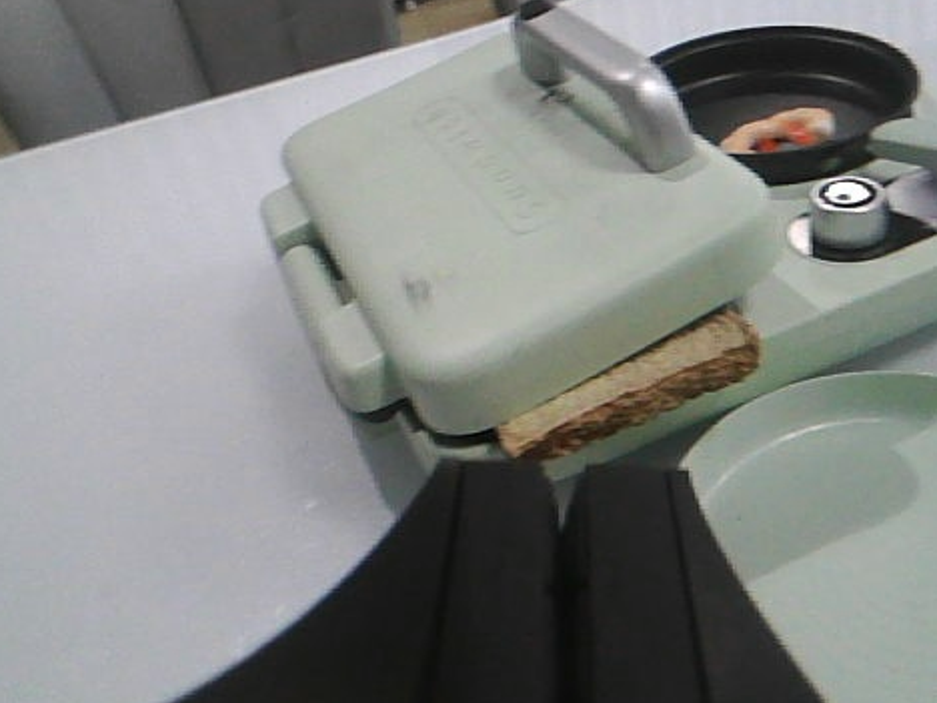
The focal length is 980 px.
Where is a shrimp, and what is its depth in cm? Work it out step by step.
Position in the image: (801, 125)
Edge pixels: (724, 137), (833, 122)
Span in the image = √((833 − 724)² + (137 − 122)²) = 110 px
Physical span ≈ 6.0 cm
Depth = focal length × physical span ÷ span in the image = 980 × 6.0 ÷ 110 = 53.5 cm
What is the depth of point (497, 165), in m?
0.445
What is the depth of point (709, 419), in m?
0.422
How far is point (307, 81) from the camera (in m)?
0.864
